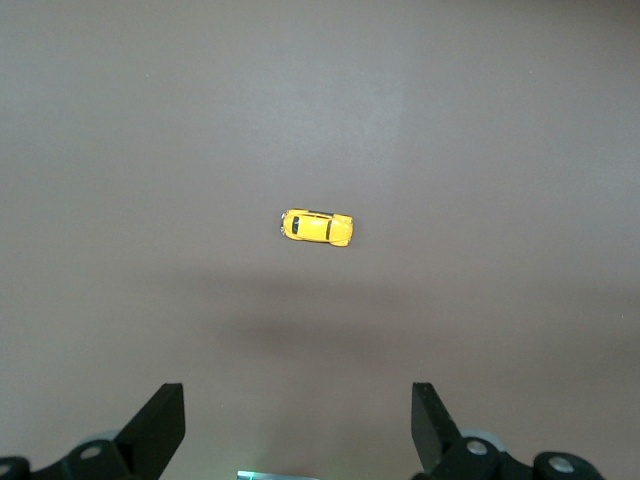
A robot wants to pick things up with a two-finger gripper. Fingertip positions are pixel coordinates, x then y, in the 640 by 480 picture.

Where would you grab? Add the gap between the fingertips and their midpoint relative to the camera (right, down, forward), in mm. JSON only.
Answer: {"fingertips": [[313, 246], [319, 205]], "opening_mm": 64, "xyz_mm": [-10, -28, 596]}

